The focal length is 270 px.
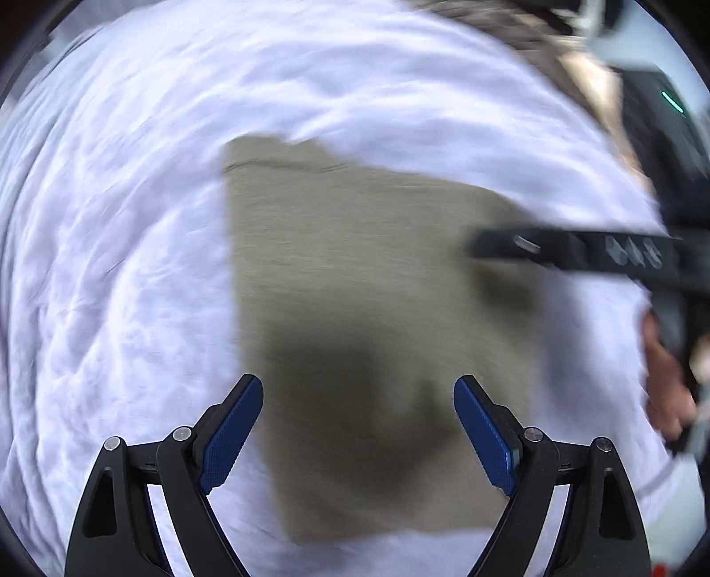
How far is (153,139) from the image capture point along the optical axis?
0.181 meters

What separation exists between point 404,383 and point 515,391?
0.090 m

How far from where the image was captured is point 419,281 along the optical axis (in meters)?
0.176

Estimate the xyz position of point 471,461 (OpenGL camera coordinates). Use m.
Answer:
(0.082, -0.115, -0.163)

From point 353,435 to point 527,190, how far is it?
24.4 centimetres

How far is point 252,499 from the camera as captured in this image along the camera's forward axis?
149 mm

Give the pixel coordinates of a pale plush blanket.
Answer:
(111, 266)

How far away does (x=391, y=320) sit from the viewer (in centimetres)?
17.1

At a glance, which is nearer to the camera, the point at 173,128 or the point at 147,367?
the point at 147,367

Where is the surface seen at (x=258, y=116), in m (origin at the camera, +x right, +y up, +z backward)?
(-0.084, 0.157, -0.183)

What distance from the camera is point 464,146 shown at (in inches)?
7.52

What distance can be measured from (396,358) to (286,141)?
179 mm

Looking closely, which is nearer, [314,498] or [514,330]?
[314,498]

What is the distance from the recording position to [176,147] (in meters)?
0.183

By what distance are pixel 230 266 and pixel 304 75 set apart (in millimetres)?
192

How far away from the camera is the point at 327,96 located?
7.41 inches

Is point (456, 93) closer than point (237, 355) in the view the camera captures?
No

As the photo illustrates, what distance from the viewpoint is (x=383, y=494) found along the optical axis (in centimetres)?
15.5
